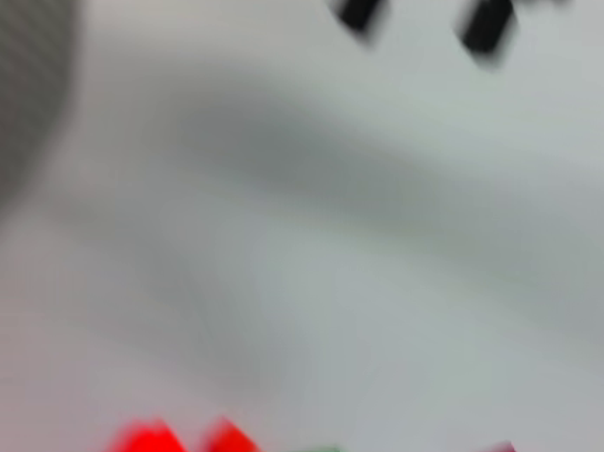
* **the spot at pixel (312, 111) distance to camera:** 41.5 cm
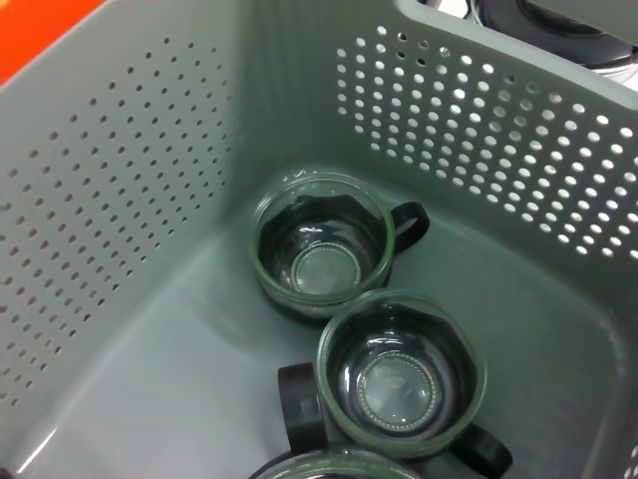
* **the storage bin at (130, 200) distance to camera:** 29.0 cm
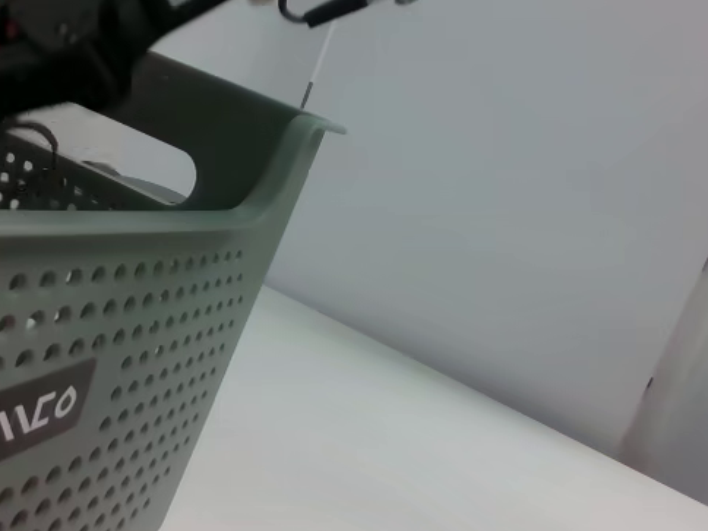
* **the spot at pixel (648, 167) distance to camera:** 79.6 cm
